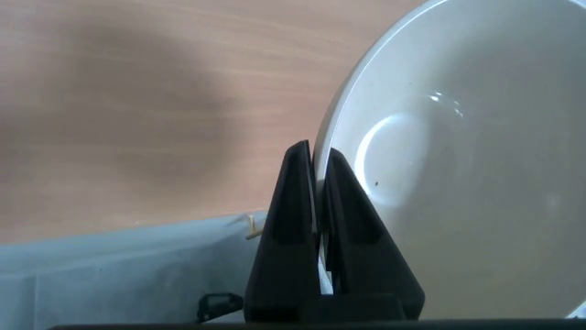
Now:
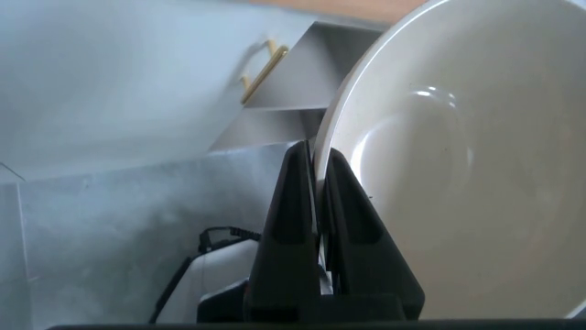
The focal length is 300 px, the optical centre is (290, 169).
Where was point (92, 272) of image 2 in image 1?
out of view
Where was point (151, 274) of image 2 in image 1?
out of view
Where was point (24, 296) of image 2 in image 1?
out of view
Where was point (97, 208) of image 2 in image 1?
[106, 294]
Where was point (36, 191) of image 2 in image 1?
[49, 278]
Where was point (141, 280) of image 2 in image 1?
out of view
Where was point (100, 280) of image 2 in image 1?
out of view
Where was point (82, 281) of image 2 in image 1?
out of view
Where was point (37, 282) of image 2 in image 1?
out of view
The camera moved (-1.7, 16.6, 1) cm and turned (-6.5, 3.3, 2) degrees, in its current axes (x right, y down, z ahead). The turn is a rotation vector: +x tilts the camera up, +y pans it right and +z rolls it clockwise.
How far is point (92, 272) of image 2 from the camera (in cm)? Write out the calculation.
Same point in image 1: out of view, so can't triangulate
Depth by eye ≈ 80.0 cm
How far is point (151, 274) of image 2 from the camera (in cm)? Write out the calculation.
Same point in image 1: out of view, so can't triangulate
Depth by eye ≈ 87.3 cm
